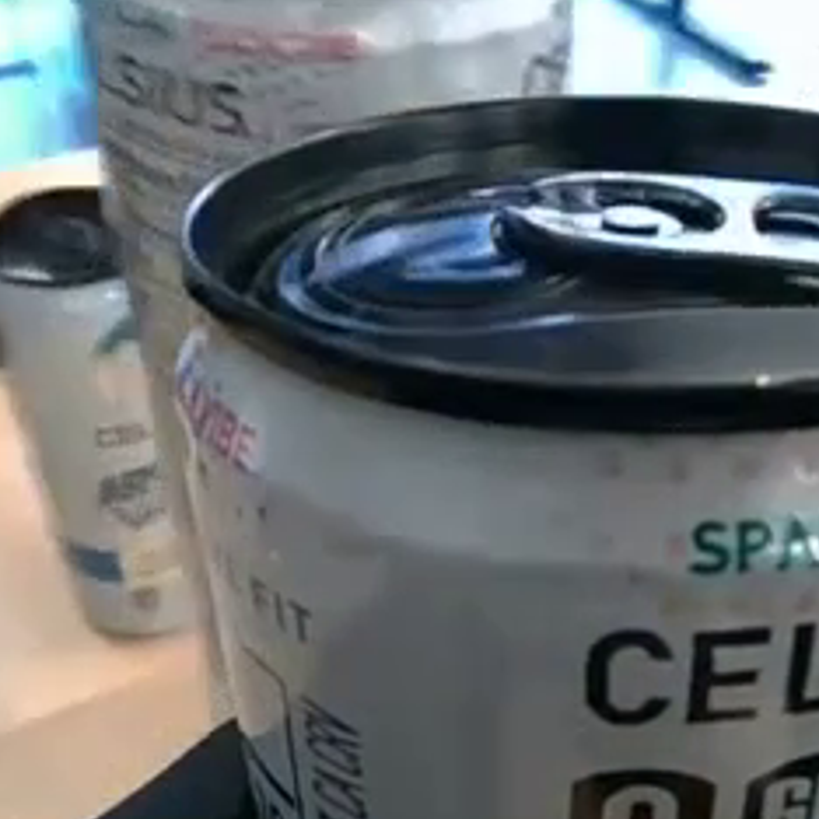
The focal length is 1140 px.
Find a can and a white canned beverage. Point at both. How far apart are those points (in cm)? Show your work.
Can: at (43, 264), depth ≈ 32.9 cm
White canned beverage: at (642, 390), depth ≈ 5.2 cm
Difference across the image ≈ 16.2 cm
Depth difference = 32.9 − 5.2 = 27.7 cm
Straight-line distance = √(difference across the image² + depth difference²) = √(16.2² + 27.7²) = 32.1 cm
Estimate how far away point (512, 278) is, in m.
0.073
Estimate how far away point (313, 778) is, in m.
0.070
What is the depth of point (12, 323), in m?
0.332
